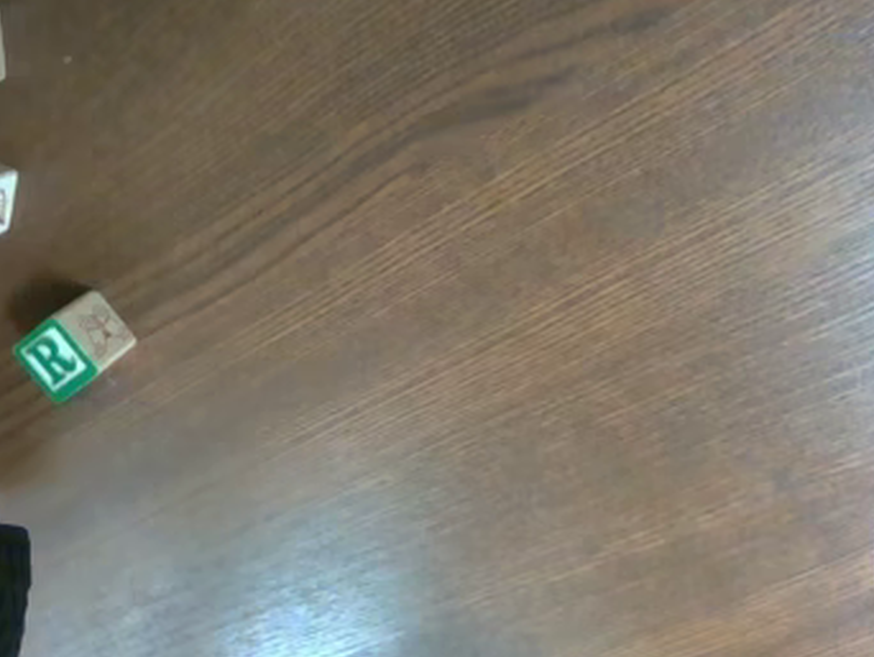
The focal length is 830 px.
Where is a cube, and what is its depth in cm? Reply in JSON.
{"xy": [75, 346], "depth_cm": 33.7}
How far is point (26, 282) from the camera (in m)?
0.37
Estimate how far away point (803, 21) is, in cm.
26.7
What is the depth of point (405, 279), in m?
0.33
